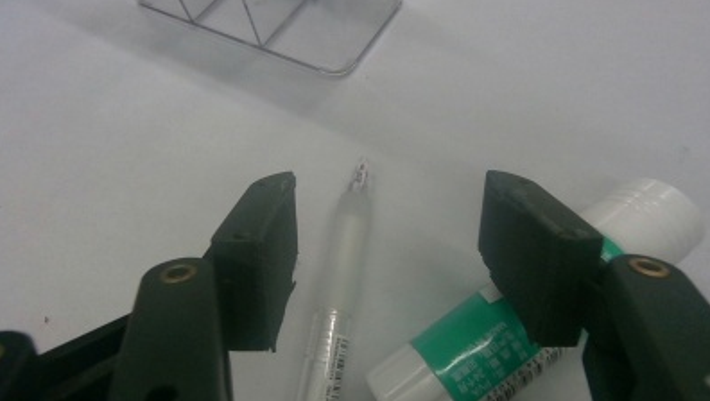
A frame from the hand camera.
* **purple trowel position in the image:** not in this picture
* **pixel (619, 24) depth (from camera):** 6.6 in
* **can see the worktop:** yes
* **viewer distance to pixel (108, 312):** 5.1 in
